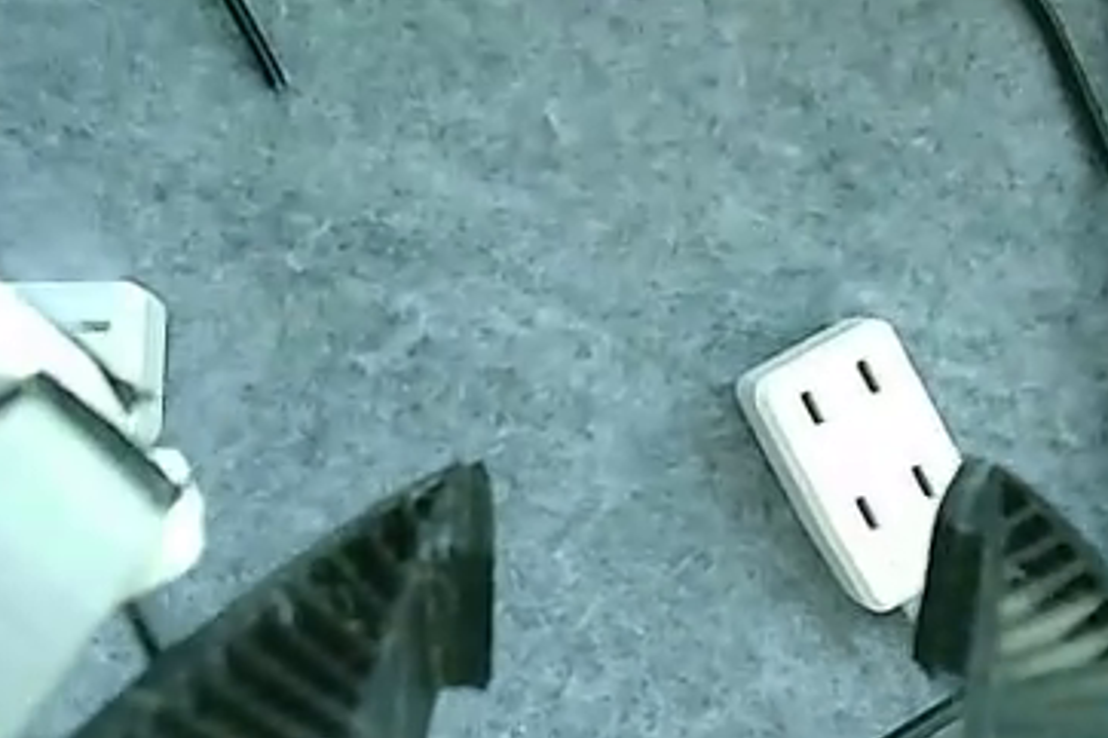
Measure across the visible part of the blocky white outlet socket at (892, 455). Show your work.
True size ≈ 3.2 cm
Opposite edges: (795, 508), (946, 426)
Size in the image = sqrt((946 - 795)^2 + (508 - 426)^2) = 172 px
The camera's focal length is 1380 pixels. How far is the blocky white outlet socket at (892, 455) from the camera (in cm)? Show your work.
Depth = focal length * true size / size in the image = 1380 * 3.2 / 172 = 25.7 cm
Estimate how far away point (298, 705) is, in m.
0.094
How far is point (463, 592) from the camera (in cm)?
11.9
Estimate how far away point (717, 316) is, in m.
0.281
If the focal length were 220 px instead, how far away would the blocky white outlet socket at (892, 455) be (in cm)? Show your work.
Depth = focal length * true size / size in the image = 220 * 3.2 / 172 = 4.1 cm
